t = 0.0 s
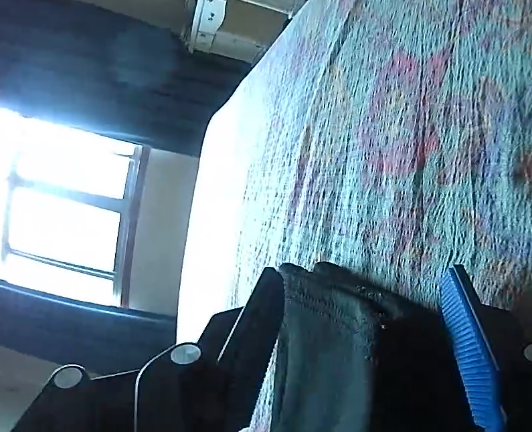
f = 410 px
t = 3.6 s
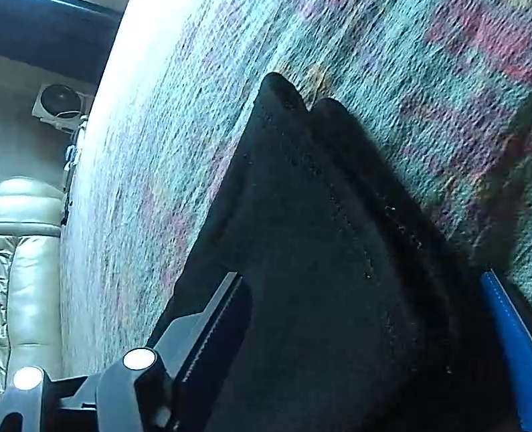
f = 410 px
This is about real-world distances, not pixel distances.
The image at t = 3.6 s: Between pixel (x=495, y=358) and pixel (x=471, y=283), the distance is 0.02 metres.
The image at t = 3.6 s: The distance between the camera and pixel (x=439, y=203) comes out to 0.11 metres.
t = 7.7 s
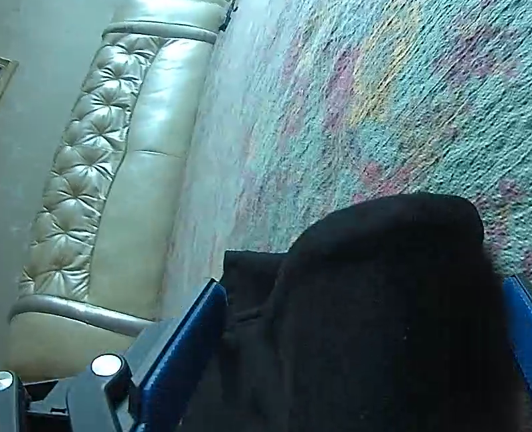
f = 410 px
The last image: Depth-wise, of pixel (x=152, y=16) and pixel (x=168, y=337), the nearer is pixel (x=168, y=337).
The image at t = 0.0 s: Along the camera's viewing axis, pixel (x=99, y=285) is 3.21 metres out.
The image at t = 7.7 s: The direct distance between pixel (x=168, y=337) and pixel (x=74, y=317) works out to 1.37 metres.
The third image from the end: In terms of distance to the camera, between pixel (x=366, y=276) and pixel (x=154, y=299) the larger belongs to pixel (x=154, y=299).
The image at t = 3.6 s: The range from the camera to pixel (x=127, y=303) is 0.44 metres.
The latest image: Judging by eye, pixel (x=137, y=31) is 1.71 metres from the camera.
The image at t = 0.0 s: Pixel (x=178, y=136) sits 3.00 metres from the camera.
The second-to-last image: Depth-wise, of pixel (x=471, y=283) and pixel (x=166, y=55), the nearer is pixel (x=471, y=283).
